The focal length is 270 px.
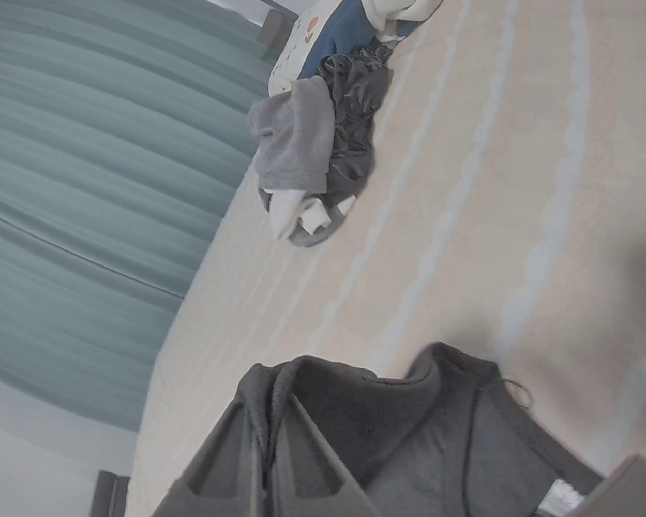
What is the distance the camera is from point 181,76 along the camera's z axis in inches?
44.32

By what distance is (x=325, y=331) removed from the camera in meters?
0.269

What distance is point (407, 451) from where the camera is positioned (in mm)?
135

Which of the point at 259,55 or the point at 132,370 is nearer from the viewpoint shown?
the point at 259,55

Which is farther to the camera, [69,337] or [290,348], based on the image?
[69,337]

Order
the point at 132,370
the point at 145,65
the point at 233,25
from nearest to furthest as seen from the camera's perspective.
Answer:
the point at 145,65 < the point at 233,25 < the point at 132,370

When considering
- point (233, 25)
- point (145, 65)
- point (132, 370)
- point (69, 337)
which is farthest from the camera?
point (132, 370)

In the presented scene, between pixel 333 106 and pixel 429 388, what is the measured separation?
0.341 meters

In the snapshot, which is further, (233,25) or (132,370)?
(132,370)

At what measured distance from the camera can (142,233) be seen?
133.6 cm

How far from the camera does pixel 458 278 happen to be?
0.588ft

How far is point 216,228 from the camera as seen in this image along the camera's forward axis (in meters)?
1.508

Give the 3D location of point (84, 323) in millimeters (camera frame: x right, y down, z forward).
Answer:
(-1601, 464, 1337)

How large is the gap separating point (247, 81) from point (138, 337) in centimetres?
181.0

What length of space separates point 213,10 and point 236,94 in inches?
20.34

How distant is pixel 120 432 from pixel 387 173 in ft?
9.441

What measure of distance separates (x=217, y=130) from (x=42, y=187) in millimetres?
1121

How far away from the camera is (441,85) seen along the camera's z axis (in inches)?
10.08

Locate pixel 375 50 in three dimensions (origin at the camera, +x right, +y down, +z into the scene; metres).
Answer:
(0.100, -0.326, 0.369)

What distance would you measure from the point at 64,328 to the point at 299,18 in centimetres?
233.3

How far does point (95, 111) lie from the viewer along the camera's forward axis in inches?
38.66

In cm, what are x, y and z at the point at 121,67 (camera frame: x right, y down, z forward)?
(-100.1, -104.0, 95.9)

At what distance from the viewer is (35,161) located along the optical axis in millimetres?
904
